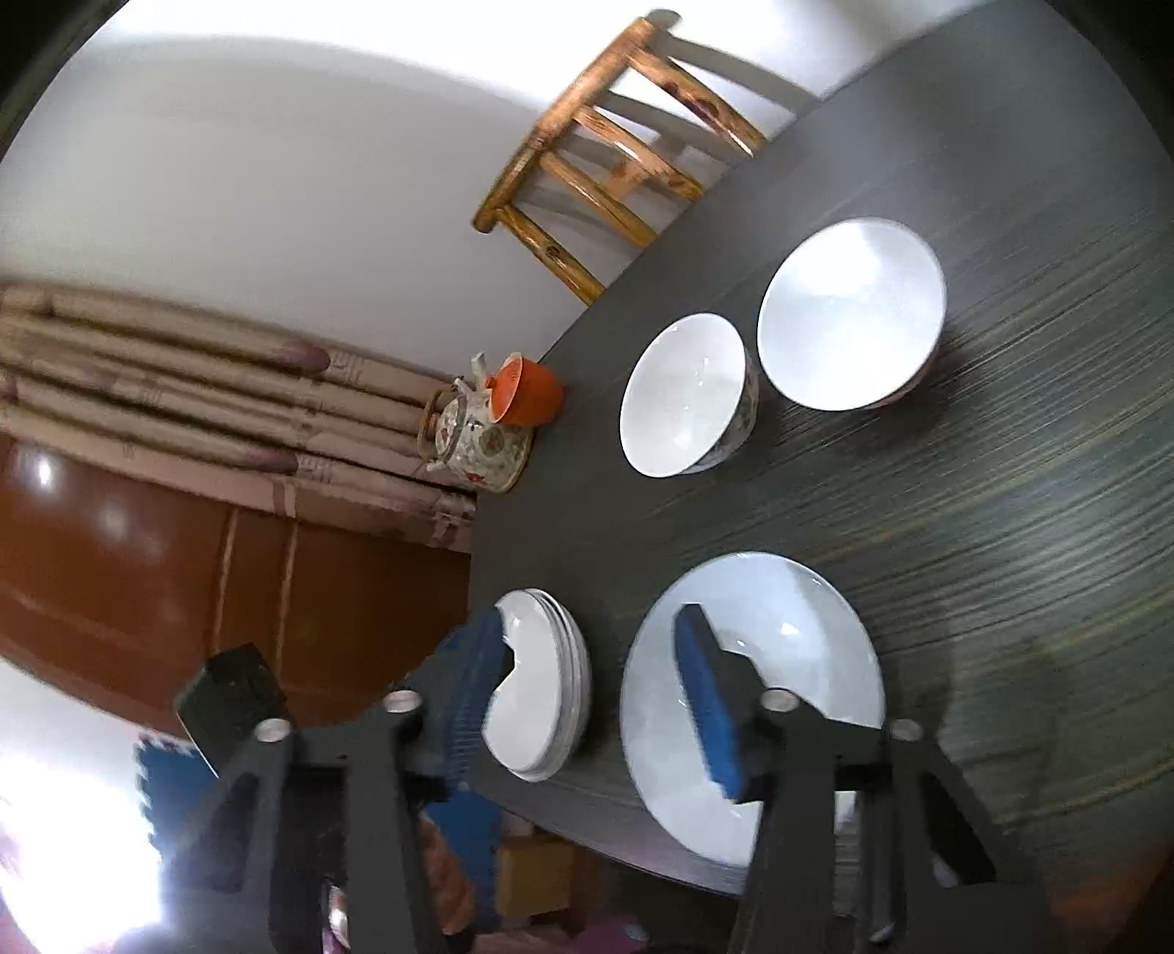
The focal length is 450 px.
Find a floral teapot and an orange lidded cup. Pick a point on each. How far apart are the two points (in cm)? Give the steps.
Floral teapot: at (478, 433), depth: about 54.7 cm
Orange lidded cup: at (525, 392), depth: about 49.3 cm
Gap across the image: about 7.6 cm
Depth gap = 54.7 - 49.3 = 5.4 cm
Straight-line distance = sqrt(gap across the image^2 + depth gap^2) = sqrt(7.6^2 + 5.4^2) = 9.3 cm
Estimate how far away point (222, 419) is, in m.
0.727
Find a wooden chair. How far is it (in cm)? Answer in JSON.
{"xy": [624, 161], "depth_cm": 45.8}
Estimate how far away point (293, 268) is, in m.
0.661
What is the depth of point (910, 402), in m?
0.193
